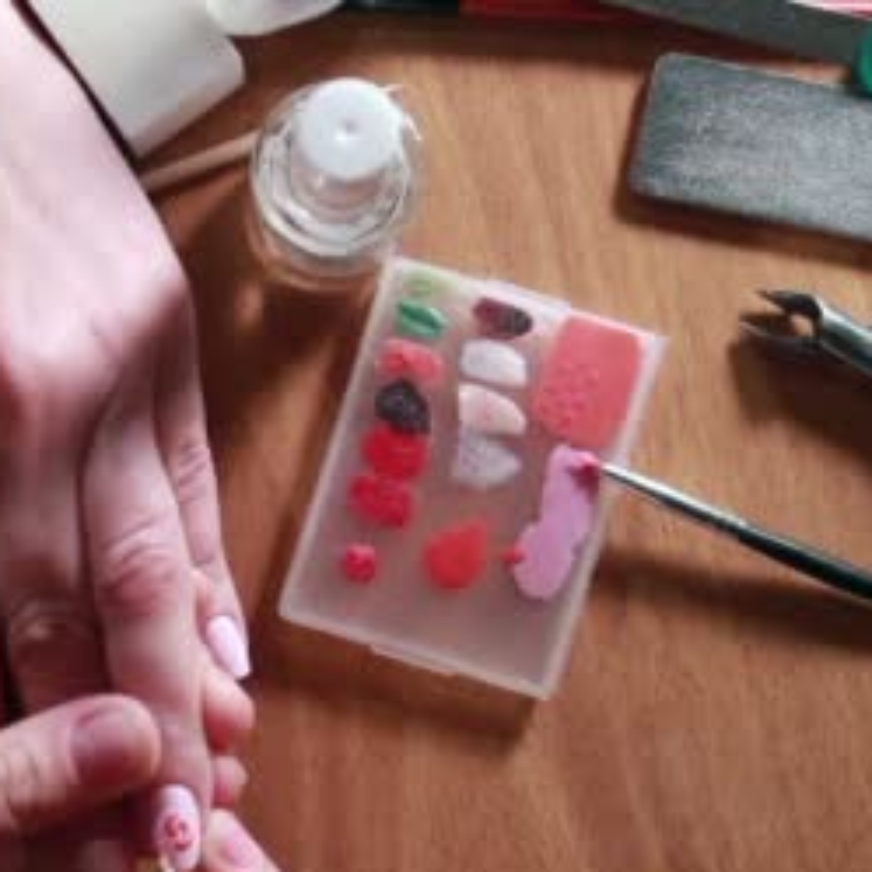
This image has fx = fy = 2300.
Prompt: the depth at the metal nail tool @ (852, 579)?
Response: 499 millimetres

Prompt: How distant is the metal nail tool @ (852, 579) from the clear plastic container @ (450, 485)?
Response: 89 millimetres

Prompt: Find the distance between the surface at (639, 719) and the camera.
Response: 499 millimetres

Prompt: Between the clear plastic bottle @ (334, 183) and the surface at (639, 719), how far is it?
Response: 133 millimetres

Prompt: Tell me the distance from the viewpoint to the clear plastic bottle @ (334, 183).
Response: 482 millimetres

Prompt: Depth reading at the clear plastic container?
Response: 509 millimetres

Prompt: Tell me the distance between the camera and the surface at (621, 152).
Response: 514 millimetres

